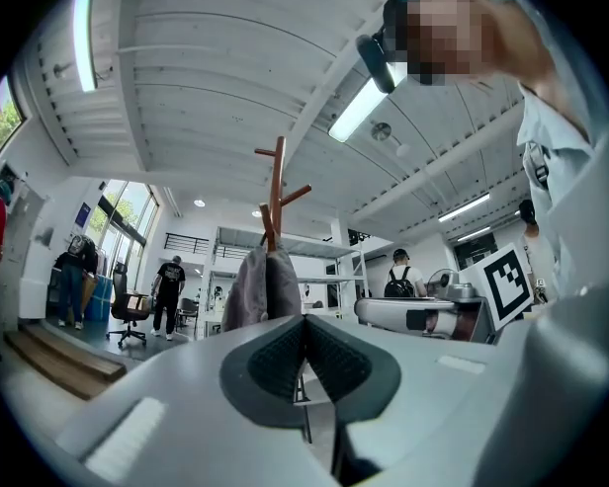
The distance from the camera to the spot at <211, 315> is 1.09 meters.
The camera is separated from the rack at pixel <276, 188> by 0.38 meters.
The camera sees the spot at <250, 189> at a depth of 2.19 meters.
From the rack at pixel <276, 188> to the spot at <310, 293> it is 5.37 meters.
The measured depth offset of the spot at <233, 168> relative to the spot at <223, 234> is 0.39 meters.
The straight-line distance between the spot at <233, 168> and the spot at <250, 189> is 0.41 meters.
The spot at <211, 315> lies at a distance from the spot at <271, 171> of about 1.94 meters.
